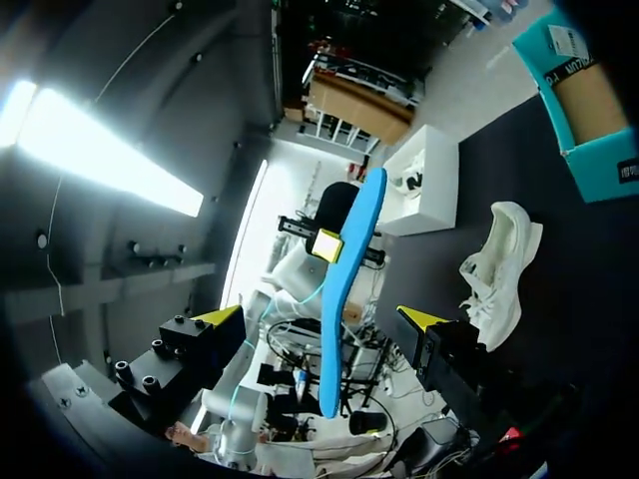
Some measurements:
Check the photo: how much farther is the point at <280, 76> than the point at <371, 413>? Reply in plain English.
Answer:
Roughly 6.7 ft.
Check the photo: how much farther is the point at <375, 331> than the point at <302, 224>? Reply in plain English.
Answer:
Roughly 5.9 ft.
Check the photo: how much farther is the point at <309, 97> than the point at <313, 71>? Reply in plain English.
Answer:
Roughly 1.8 ft.
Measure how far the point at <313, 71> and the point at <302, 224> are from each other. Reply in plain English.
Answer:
Looks like 11.5 ft.
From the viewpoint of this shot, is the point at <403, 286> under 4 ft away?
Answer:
yes
